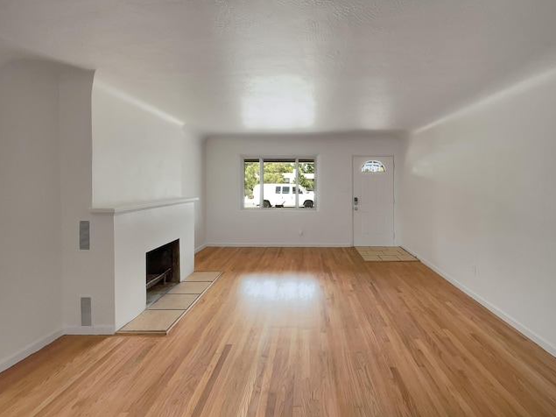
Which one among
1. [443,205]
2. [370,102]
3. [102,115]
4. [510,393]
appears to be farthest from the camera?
[443,205]

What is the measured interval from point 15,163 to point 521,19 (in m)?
3.60

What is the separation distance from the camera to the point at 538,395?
7.02ft

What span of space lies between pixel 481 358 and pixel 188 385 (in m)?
2.24

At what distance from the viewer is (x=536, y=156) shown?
116 inches

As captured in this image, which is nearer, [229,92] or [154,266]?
[229,92]

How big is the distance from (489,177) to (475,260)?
1.03 metres

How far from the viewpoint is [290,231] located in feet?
24.4

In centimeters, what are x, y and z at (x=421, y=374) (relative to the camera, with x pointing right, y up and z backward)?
(103, -119, -238)

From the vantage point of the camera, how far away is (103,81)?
10.2ft

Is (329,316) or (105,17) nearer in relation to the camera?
(105,17)

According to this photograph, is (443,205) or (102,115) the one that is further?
(443,205)

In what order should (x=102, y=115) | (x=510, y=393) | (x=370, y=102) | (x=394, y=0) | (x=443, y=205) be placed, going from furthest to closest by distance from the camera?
(x=443, y=205), (x=370, y=102), (x=102, y=115), (x=510, y=393), (x=394, y=0)

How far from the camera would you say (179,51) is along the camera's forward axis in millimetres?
2427

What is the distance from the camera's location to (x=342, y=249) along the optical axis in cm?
711

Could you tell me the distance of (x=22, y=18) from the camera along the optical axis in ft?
6.33

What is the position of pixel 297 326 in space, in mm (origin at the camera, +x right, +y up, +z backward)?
(189, -1156, -3243)

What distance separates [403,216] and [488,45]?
5147 mm

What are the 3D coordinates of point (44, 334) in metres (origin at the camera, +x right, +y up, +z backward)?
(-2.00, -1.08, -2.83)

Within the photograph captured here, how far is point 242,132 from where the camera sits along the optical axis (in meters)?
6.47

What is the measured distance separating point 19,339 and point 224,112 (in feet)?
11.0

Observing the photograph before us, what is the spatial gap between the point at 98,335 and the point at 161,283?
1.59 m

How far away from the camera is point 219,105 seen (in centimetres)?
417
